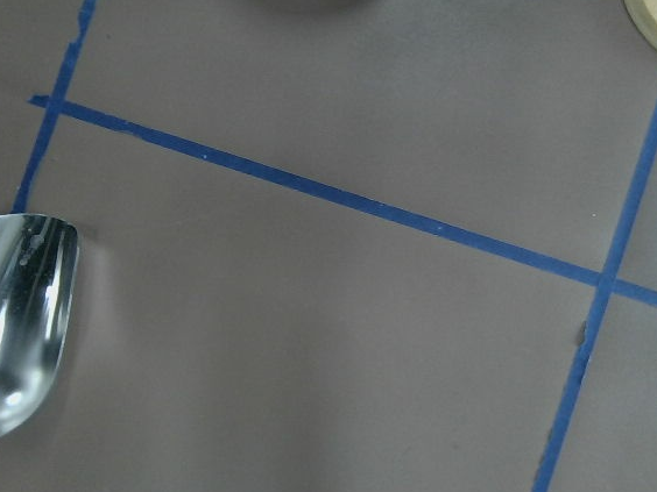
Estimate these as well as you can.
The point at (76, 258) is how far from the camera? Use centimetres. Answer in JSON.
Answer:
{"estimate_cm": 37.7}
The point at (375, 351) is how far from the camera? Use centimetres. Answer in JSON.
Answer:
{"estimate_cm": 37.0}
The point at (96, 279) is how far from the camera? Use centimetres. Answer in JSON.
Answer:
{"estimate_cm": 38.0}
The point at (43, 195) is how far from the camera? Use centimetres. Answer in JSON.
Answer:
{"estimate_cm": 38.3}
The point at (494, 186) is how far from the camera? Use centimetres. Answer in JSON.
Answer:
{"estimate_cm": 36.9}
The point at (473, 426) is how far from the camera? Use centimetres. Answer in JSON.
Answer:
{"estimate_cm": 36.6}
